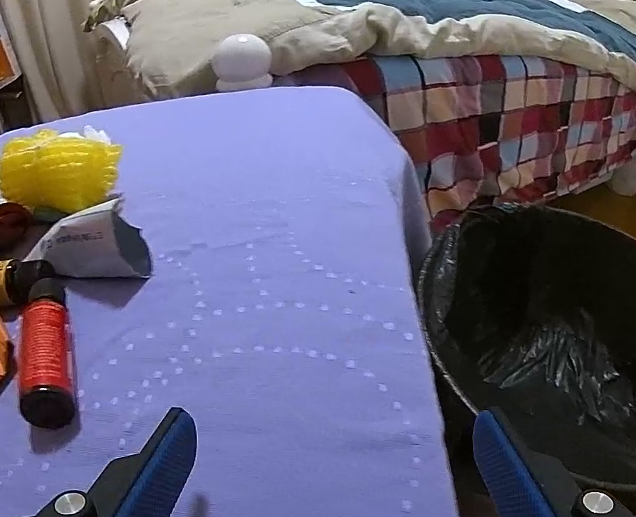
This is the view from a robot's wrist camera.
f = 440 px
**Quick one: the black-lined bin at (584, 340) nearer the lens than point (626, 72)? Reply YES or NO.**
YES.

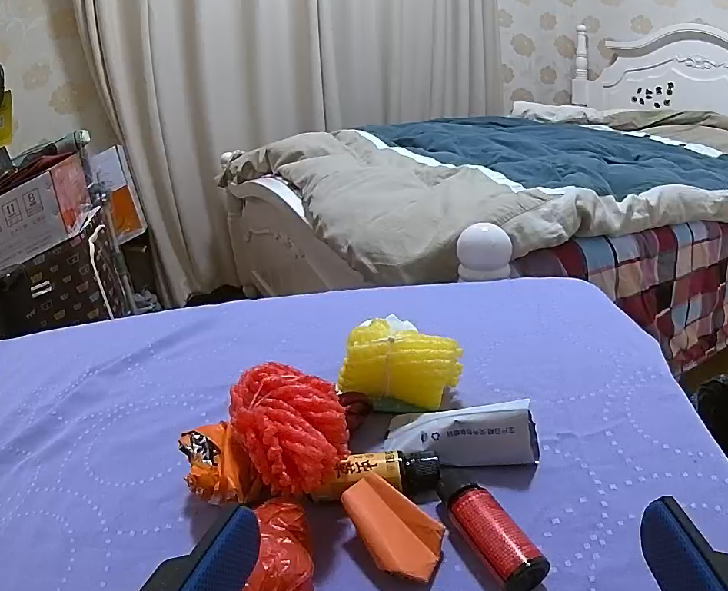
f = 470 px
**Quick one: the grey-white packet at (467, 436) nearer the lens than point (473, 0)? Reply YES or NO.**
YES.

